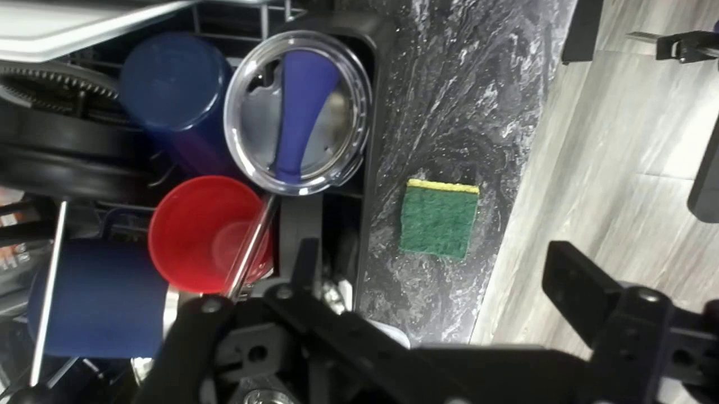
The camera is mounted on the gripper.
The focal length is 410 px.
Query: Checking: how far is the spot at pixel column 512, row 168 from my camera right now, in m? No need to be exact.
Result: 0.39m
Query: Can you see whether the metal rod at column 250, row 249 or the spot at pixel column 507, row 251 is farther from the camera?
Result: The spot at pixel column 507, row 251
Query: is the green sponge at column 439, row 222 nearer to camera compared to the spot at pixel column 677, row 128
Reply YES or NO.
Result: YES
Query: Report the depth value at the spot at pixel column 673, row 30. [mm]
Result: 1074mm
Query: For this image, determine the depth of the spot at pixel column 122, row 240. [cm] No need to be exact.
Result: 36cm
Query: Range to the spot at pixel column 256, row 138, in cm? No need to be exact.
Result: 22cm
